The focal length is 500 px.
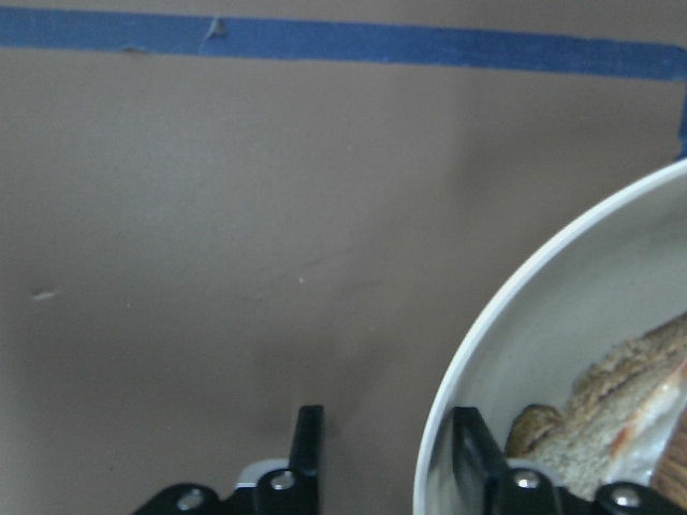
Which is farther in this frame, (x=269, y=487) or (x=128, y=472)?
(x=128, y=472)

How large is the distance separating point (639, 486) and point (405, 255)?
0.264 ft

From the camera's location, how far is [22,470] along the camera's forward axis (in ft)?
0.522

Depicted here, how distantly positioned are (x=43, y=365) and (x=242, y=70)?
0.350 ft

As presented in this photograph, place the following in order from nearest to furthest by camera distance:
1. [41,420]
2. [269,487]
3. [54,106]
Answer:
1. [269,487]
2. [54,106]
3. [41,420]

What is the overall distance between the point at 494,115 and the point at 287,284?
78mm

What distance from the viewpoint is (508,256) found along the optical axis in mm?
153

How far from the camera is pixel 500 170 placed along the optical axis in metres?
0.146

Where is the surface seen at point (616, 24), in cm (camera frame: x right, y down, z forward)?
(7.6, -6.6, 13.9)

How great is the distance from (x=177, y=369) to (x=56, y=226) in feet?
0.179

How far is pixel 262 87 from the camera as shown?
0.137m

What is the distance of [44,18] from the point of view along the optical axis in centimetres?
13.0

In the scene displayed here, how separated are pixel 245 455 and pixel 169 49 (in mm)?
125

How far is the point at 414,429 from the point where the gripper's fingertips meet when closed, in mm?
11

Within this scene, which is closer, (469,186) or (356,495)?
(469,186)

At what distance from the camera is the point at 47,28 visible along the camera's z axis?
5.13 inches

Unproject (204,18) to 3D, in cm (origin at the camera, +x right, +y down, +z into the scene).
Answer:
(-3.8, -6.4, 13.2)

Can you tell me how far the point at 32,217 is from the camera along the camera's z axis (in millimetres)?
141

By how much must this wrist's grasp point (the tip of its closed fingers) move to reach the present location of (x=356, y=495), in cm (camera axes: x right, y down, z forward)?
(-0.9, 2.3, 0.9)

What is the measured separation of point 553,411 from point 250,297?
0.099m

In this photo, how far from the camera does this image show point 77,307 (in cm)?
14.8

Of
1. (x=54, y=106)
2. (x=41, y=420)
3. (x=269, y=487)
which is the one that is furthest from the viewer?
(x=41, y=420)

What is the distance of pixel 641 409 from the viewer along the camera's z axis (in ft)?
0.478

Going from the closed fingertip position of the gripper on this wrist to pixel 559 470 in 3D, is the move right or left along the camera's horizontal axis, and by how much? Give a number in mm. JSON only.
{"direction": "right", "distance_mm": 52}

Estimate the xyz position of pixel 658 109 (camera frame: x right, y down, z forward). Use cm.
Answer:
(9.1, -4.4, 14.5)

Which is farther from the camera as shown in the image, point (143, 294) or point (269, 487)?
point (143, 294)

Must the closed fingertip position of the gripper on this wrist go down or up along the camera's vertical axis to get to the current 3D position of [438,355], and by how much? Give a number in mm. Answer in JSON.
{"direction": "up", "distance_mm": 27}
